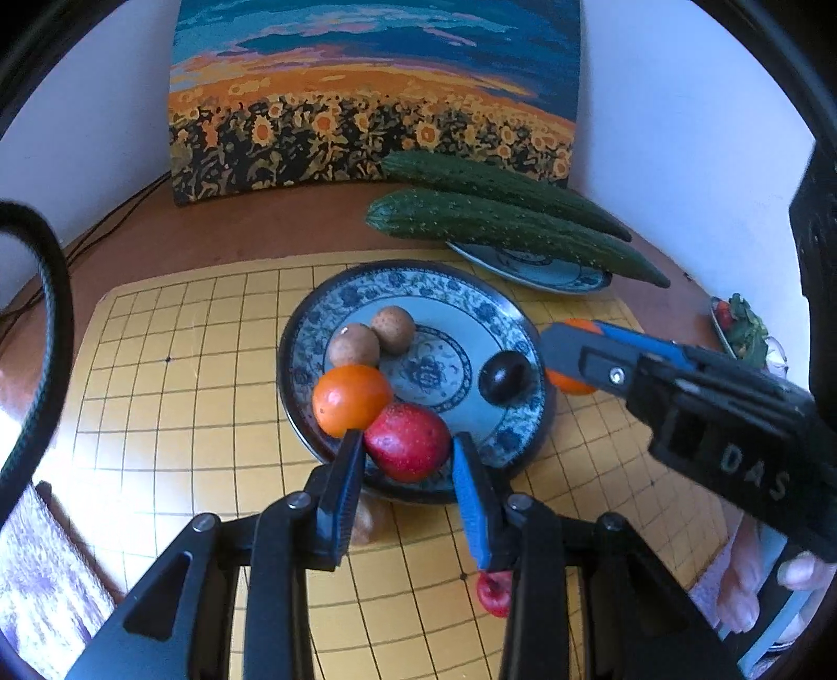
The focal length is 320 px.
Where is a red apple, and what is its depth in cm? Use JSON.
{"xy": [408, 441], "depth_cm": 10.9}
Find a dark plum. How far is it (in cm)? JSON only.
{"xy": [504, 369], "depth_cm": 15.2}
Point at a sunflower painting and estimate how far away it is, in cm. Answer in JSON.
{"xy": [366, 94], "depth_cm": 24.4}
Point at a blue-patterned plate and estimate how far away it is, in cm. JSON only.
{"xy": [502, 309], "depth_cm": 19.9}
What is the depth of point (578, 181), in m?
0.413
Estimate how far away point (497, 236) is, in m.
0.198
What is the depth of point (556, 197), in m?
0.257
